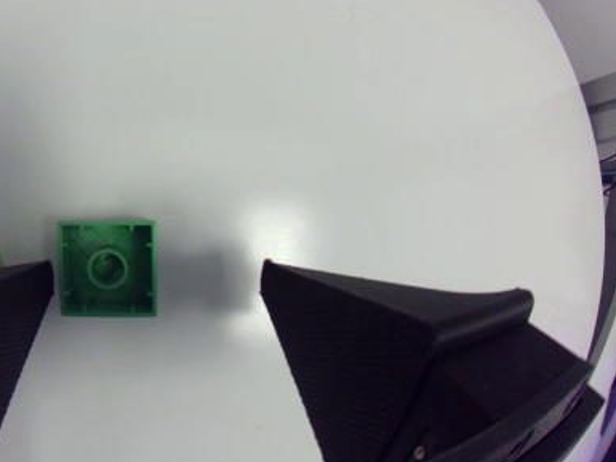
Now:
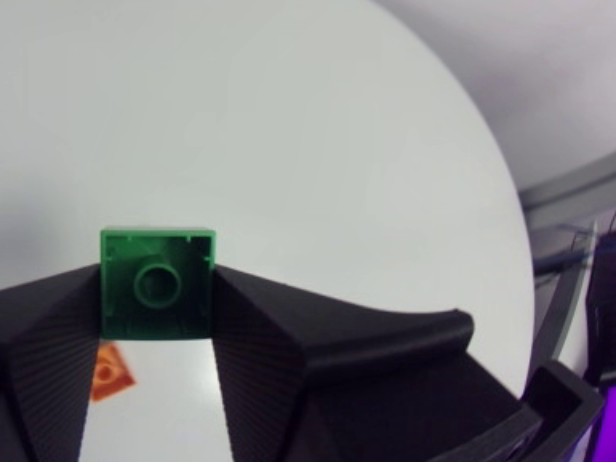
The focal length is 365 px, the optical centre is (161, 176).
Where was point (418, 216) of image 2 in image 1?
[470, 127]
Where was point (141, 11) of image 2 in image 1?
out of view
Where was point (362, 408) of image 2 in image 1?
on the gripper
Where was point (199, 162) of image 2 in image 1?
[23, 85]
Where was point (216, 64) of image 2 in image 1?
out of view
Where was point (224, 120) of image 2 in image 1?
[71, 2]
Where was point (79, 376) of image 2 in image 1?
on the gripper
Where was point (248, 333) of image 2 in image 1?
on the gripper
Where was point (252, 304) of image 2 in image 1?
on the gripper
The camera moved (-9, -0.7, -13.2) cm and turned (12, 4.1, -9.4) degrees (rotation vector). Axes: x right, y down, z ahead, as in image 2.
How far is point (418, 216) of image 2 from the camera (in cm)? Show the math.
Same point in image 1: (470, 127)
Lens distortion: too large to triangulate
Estimated depth ≈ 29.1 cm
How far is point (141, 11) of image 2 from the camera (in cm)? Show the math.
Same point in image 1: out of view, so can't triangulate
Estimated depth ≈ 31.1 cm
